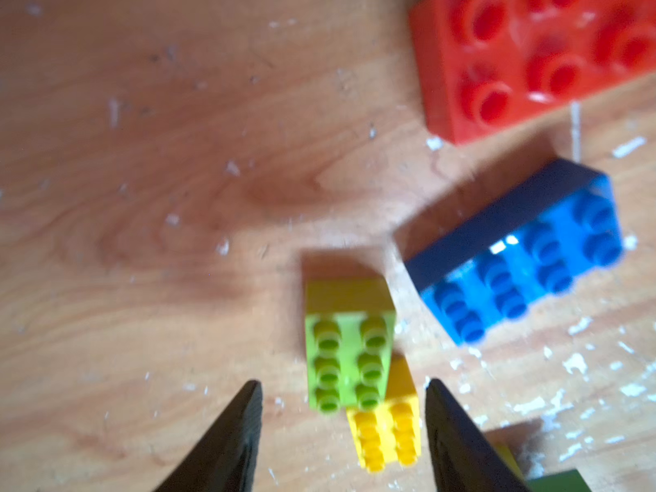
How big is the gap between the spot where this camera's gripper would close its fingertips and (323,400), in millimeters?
14

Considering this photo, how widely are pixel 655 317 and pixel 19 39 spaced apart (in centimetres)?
26.3

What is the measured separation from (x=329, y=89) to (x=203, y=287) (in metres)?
0.080

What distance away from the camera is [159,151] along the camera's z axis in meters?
0.084

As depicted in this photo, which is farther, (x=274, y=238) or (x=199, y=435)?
(x=199, y=435)

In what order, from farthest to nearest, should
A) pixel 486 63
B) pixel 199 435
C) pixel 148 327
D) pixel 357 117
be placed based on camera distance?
pixel 199 435
pixel 148 327
pixel 357 117
pixel 486 63

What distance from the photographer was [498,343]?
0.134m

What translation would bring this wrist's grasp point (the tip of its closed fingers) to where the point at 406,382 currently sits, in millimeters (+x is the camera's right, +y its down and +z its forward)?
(30, 8, 26)

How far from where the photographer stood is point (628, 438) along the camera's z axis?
193mm

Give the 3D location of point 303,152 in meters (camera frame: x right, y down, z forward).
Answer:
(-0.007, -0.027, 0.086)

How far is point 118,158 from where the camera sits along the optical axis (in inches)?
3.32

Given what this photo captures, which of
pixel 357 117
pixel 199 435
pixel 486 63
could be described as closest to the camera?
pixel 486 63

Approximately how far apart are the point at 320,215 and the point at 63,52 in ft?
0.251

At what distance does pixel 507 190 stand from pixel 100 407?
7.76 inches

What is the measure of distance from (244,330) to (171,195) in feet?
0.191

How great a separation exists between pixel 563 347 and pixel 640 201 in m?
0.077

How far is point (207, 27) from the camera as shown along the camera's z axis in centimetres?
7.0

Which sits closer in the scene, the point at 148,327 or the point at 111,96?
the point at 111,96

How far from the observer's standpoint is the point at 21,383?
0.126m

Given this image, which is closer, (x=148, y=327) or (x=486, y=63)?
(x=486, y=63)

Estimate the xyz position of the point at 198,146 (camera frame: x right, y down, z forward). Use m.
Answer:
(-0.038, -0.028, 0.084)

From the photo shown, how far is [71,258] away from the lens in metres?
0.099

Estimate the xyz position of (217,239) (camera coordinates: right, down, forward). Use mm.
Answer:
(-38, -2, 99)

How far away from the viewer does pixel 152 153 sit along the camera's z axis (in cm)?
8.4

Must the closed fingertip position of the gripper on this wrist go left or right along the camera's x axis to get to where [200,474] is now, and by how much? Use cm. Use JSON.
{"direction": "left", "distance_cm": 3.2}

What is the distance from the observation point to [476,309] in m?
0.096

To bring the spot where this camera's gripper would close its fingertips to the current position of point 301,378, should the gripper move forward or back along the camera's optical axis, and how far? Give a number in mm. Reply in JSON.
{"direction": "forward", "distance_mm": 40}
